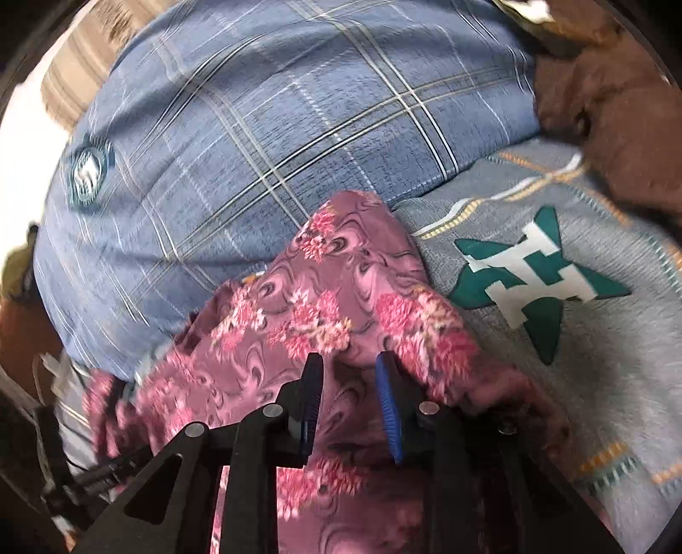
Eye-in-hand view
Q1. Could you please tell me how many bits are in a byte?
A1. Eight bits

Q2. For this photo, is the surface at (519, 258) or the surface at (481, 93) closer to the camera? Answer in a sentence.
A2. Of the surface at (519, 258) and the surface at (481, 93), the lower depth value goes to the surface at (519, 258).

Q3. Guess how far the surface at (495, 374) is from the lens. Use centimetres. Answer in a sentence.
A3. The surface at (495, 374) lies at roughly 6.9 centimeters from the camera.

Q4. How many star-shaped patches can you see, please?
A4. There is one star-shaped patch.

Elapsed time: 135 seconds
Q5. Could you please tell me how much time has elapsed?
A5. 135 seconds

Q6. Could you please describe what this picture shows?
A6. A black two-fingered gripper is positioned over a floral cloth, with plaid and grey fabrics and some brown material around it.

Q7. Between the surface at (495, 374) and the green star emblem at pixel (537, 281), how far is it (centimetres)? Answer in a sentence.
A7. Measured point to point, the green star emblem at pixel (537, 281) and the surface at (495, 374) are 6.1 centimeters apart.

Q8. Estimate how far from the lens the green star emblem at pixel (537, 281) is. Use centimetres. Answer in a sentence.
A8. In this image, the depth of the green star emblem at pixel (537, 281) is roughly 9.8 centimeters.

